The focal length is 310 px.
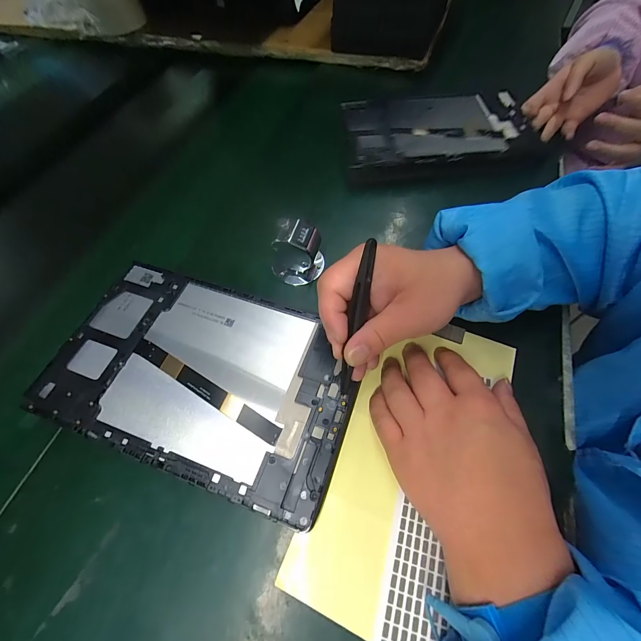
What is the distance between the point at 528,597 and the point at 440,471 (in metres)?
0.066

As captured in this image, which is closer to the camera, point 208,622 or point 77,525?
point 208,622

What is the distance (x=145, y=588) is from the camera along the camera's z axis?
205mm

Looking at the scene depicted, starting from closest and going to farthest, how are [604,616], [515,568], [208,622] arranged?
[604,616] < [515,568] < [208,622]

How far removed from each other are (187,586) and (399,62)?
70.2cm

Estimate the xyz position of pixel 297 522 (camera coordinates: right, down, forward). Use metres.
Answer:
(-0.015, 0.128, 0.198)

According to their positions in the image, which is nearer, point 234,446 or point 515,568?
point 515,568

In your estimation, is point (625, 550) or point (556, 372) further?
point (556, 372)

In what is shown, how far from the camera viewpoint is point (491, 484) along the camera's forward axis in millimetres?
182

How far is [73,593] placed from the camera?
20.5 centimetres

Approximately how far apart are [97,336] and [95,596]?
18.4 centimetres

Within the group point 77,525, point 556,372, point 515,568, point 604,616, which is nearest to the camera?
point 604,616

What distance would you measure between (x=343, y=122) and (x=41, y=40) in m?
0.683

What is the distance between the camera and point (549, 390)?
10.31 inches

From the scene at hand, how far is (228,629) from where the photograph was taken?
19.5 centimetres

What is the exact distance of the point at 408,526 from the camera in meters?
0.218

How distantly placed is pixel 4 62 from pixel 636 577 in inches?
43.44

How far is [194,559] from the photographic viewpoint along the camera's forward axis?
0.691ft

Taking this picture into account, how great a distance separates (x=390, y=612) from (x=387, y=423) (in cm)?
11.3

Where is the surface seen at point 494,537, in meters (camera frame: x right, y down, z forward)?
(0.094, 0.118, 0.168)

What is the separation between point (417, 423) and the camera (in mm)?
219

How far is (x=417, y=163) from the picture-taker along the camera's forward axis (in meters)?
0.371

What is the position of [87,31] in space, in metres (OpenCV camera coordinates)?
(-0.422, -0.523, 0.564)
